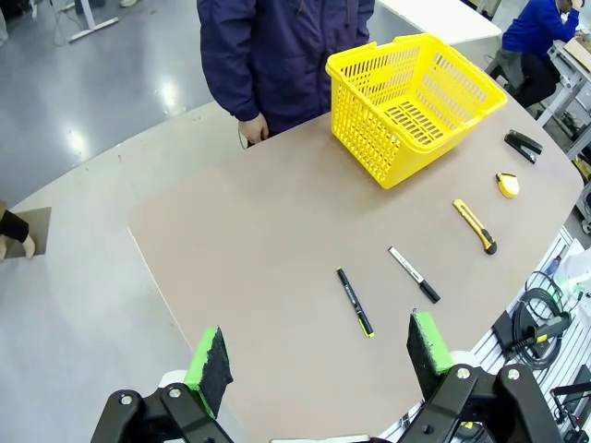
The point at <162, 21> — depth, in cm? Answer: 235.1 centimeters
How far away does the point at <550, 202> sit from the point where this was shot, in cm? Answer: 73.2 centimeters
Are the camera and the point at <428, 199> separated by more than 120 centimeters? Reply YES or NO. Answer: NO
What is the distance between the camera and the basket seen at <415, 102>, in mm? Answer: 798 millimeters
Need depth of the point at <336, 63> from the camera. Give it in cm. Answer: 56.9 centimeters
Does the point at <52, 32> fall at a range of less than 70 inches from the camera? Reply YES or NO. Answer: NO
